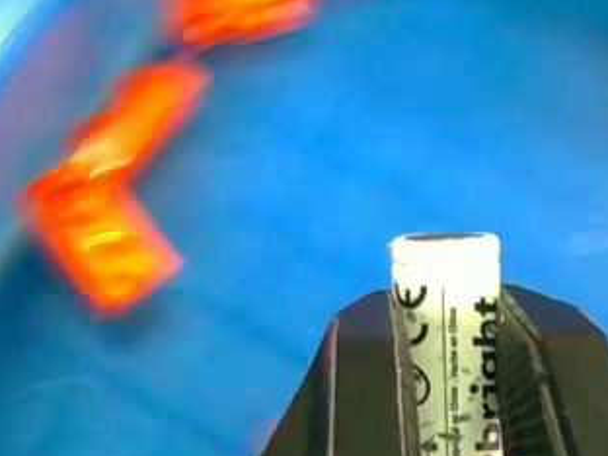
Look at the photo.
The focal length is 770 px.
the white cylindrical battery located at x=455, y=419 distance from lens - 91 mm.
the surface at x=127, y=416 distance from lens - 164 mm.
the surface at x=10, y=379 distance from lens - 159 mm.
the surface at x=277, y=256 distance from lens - 187 mm.
